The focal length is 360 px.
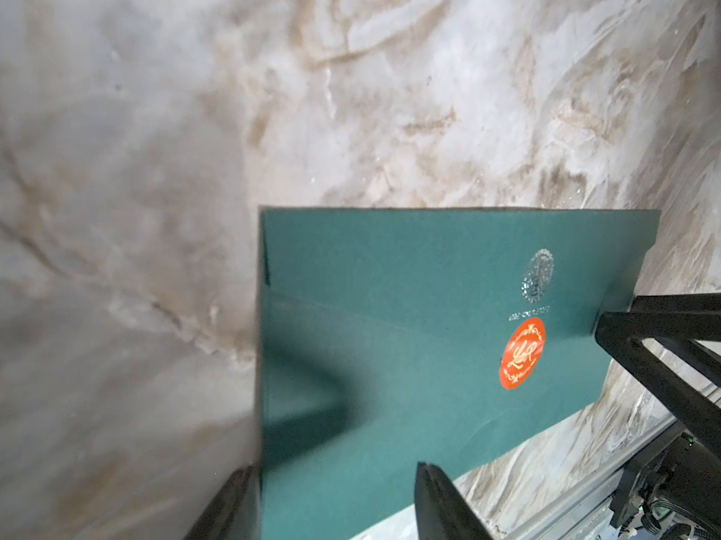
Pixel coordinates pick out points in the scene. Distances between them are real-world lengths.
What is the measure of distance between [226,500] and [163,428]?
0.021 meters

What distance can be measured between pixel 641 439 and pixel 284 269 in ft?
1.266

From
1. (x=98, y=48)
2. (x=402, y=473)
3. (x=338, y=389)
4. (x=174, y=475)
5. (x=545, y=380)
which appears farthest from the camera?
(x=545, y=380)

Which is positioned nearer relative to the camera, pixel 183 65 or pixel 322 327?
pixel 183 65

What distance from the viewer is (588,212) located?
155 mm

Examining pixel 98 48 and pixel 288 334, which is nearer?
pixel 98 48

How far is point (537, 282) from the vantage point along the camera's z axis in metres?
0.146

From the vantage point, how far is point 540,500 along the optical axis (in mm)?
227

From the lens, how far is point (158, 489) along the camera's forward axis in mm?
78

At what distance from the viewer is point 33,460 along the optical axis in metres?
0.062

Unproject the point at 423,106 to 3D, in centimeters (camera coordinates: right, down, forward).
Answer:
(1.6, -3.9, 9.4)

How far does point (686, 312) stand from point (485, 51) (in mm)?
140

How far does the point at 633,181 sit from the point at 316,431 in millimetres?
178

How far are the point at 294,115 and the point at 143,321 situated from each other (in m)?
0.050

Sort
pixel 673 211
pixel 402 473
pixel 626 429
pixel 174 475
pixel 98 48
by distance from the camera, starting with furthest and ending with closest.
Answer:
pixel 626 429, pixel 673 211, pixel 402 473, pixel 174 475, pixel 98 48

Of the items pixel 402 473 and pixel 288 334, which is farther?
pixel 402 473

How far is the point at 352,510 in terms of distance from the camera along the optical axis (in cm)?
11.9

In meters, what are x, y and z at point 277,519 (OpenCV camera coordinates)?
(-0.024, 0.068, 0.100)

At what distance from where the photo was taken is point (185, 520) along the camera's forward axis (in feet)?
0.277

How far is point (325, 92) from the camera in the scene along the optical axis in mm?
78

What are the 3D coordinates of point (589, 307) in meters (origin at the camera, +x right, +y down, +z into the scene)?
(0.111, 0.018, 0.180)

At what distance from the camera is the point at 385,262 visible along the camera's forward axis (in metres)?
0.099
